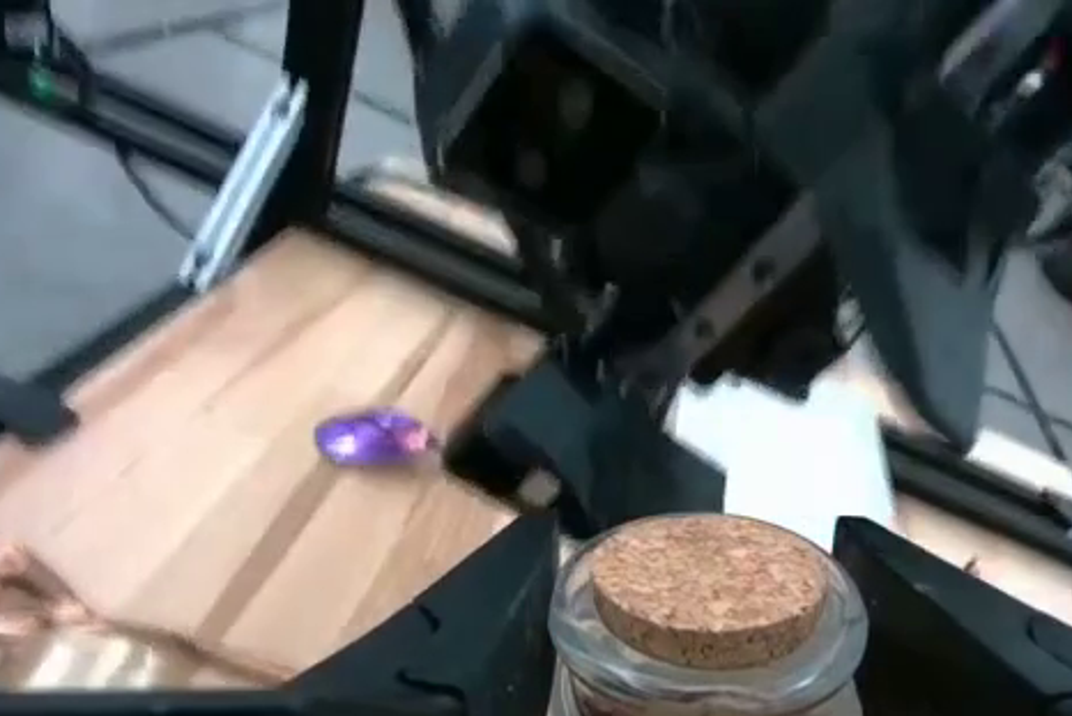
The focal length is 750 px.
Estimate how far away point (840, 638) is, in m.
0.082
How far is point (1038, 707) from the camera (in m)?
0.060
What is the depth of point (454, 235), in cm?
63.3
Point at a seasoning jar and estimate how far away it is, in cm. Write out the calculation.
Position in the image: (709, 611)
Opposite edges: (560, 671), (852, 671)
Size in pixels = 852 - 560 = 292 px
True size ≈ 3.1 cm
Depth = focal length * true size / size in pixels = 750 * 3.1 / 292 = 8.0 cm
